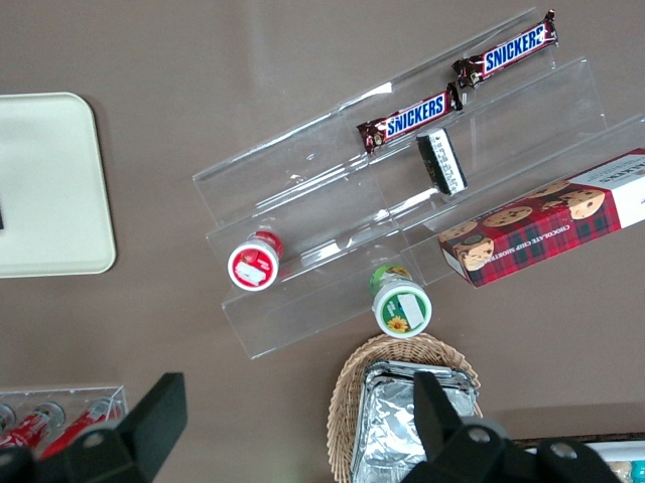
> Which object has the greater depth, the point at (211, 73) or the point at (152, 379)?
My answer is the point at (152, 379).
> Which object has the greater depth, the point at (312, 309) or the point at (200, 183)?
My answer is the point at (200, 183).
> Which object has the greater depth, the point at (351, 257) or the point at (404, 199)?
My answer is the point at (404, 199).
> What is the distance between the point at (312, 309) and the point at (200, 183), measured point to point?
24.0 cm
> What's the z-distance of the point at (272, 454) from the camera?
That's 65.1 cm.
